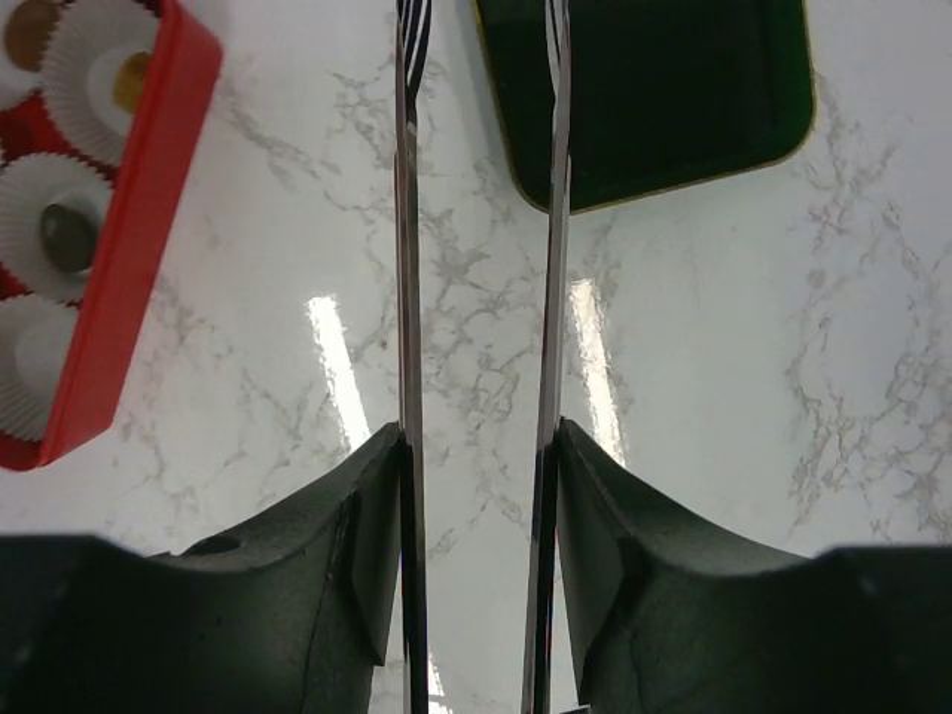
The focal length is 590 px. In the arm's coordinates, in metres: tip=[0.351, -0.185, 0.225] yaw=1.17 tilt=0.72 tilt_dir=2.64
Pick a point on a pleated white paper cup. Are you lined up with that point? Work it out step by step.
Pleated white paper cup: at (100, 33)
Spot straight below the gripper: (450, 334)
Offset right in the picture: about -0.176 m
Offset up in the picture: about 0.158 m
Picture right, in the arm's axes = (cos(yaw), sin(yaw)) = (cos(1.17), sin(1.17)) = (0.390, 0.921)
Picture up, in the arm's axes = (-sin(yaw), cos(yaw)) = (-0.921, 0.390)
Move = offset right * picture right + offset up * picture up = -0.176 * (0.390, 0.921) + 0.158 * (-0.921, 0.390) = (-0.214, -0.100) m
New position = tip + move = (0.351, -0.185) + (-0.214, -0.100) = (0.137, -0.285) m
Distance to move = sqrt((-0.214)^2 + (-0.100)^2) = 0.236 m
Lined up (within 0.02 m)? 0.236 >= 0.02, so no
